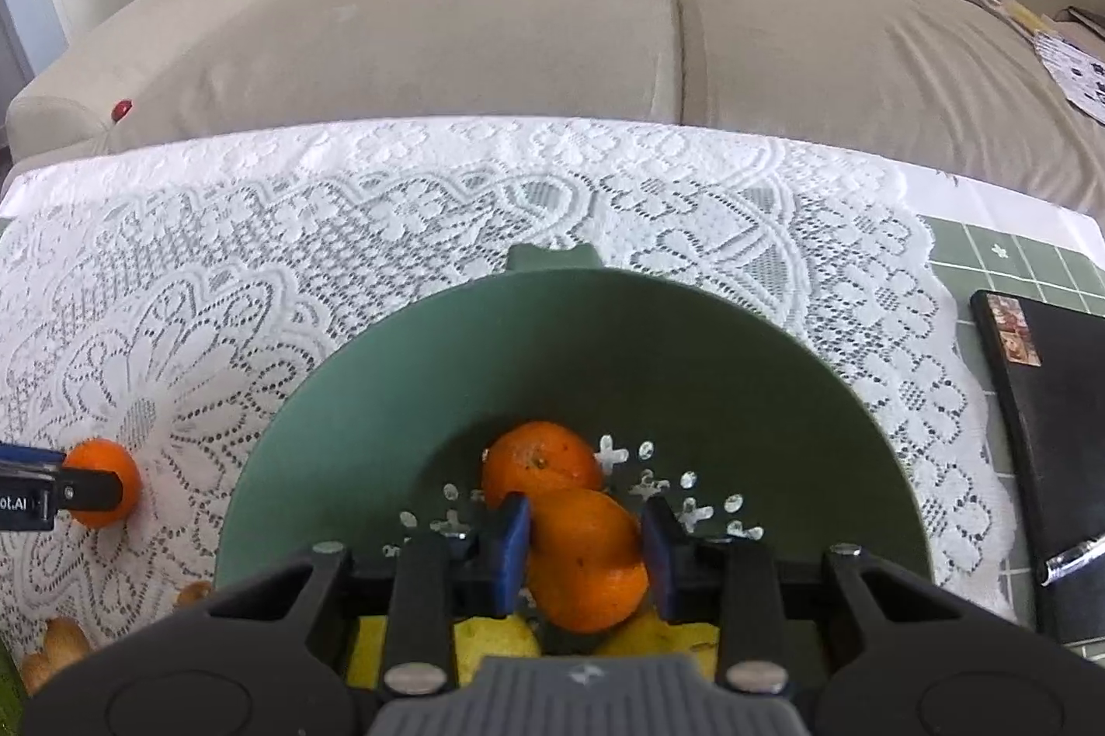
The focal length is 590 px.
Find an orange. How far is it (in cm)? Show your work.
Position in the image: (538, 457)
Edges: (482, 471), (591, 450)
Size in the image = √((591 − 482)² + (471 − 450)²) = 111 px
Actual size ≈ 4.0 cm
Distance from the camera = focal length × actual size / size in the image = 590 × 4.0 / 111 = 21.3 cm
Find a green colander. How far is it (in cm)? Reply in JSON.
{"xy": [702, 407], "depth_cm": 21.2}
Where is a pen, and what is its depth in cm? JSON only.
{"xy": [1064, 562], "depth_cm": 18.3}
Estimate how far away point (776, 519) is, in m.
0.20
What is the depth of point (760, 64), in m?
0.48
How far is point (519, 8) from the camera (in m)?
0.56
